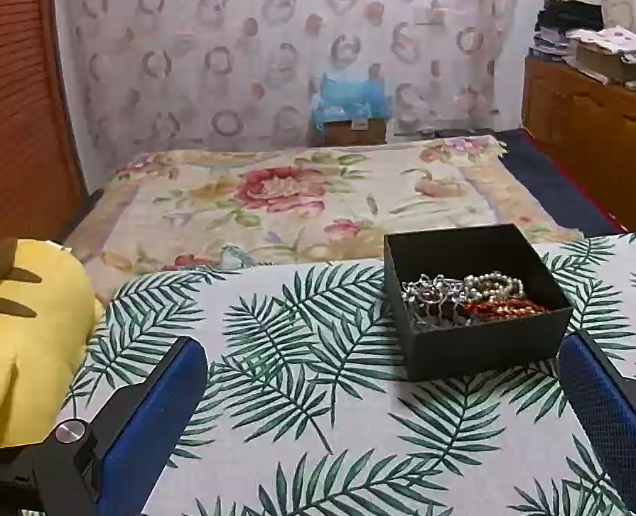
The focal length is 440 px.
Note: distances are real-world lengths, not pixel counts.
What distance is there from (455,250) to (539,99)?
2053 millimetres

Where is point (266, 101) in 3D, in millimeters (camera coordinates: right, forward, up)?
(-274, 2078, 770)

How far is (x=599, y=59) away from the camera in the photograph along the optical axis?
1.43m

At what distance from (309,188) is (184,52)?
1201 mm

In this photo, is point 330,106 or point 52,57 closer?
point 52,57

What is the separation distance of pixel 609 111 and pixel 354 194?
3.908ft

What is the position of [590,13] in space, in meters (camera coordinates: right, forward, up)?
(1.331, 1.614, 1.212)

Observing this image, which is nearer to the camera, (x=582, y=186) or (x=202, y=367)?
(x=202, y=367)

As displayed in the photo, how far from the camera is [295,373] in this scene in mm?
340

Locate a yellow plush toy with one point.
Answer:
(5, 357)

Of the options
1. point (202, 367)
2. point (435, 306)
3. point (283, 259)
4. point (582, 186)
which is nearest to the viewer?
point (202, 367)

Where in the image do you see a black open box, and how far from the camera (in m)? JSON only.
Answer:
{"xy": [481, 343], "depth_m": 0.296}

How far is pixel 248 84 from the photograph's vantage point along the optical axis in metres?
2.02

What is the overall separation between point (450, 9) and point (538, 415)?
2121 millimetres

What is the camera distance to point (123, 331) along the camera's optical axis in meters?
0.39

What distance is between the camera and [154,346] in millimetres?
374

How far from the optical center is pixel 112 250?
3.085 feet

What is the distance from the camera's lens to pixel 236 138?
7.101ft

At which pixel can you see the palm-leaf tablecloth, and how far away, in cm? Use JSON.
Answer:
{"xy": [357, 513], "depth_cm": 23.9}

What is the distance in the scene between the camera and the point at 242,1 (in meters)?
1.80

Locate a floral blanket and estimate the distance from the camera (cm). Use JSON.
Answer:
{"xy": [300, 194], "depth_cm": 123.5}
